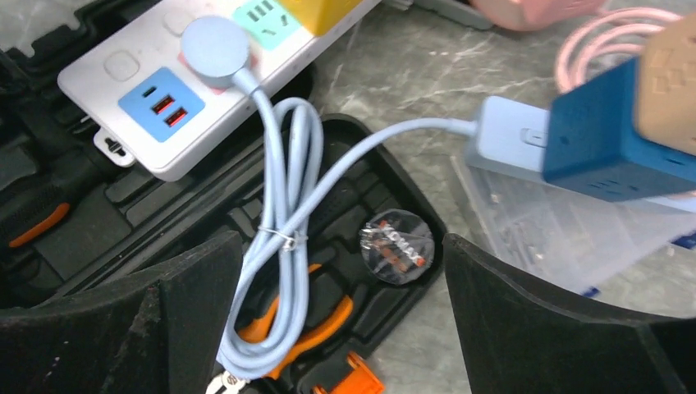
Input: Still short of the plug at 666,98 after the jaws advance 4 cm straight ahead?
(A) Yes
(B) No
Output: (A) Yes
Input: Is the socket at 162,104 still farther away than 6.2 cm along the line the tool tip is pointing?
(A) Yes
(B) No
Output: (A) Yes
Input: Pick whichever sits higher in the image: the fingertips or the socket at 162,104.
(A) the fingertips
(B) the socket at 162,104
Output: (B) the socket at 162,104
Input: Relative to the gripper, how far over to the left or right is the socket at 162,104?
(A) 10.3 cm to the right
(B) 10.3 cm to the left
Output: (B) 10.3 cm to the left
